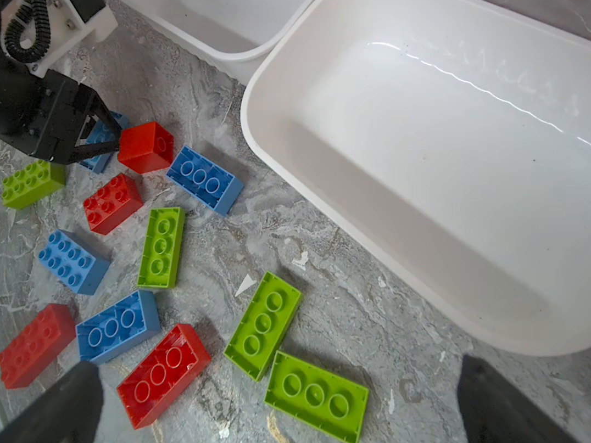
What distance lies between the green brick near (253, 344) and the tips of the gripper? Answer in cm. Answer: Estimated at 18.7 cm.
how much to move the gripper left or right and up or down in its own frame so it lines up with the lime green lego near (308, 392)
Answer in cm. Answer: Move 1.5 cm right and 14.2 cm down.
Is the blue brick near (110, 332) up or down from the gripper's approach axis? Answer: In gripper coordinates, pointing straight at the blue brick near (110, 332) requires the gripper to move down.
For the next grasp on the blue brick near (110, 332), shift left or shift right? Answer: I'm going with left.
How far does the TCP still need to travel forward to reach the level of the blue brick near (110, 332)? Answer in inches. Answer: About 5.9 in, forward only.
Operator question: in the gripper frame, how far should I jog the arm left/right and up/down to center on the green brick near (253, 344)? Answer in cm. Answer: It's 2.3 cm left and 13.7 cm down in the gripper's frame.
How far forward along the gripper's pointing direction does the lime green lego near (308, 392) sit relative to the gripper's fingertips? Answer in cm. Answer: Still 9.5 cm.
